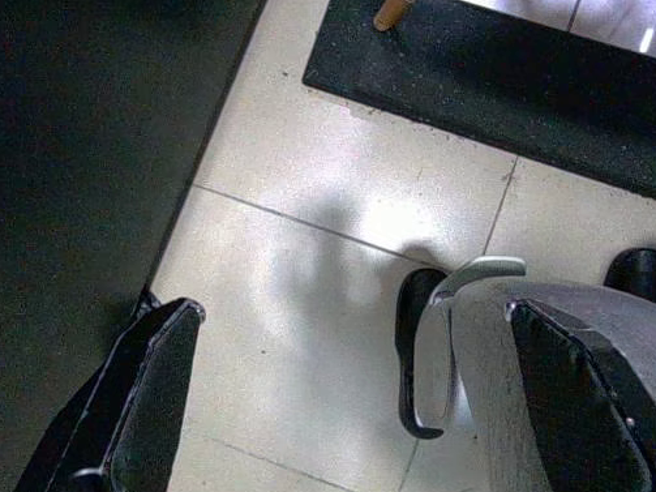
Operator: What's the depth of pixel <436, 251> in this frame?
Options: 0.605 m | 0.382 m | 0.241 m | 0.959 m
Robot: 0.605 m
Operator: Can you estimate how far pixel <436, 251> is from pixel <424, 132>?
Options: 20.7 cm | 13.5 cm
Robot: 13.5 cm
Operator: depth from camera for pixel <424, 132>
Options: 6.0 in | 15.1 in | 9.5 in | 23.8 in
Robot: 23.8 in
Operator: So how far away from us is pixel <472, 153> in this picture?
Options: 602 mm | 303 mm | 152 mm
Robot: 602 mm
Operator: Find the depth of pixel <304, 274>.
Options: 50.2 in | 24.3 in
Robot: 24.3 in
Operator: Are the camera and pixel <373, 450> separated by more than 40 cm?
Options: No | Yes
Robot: Yes
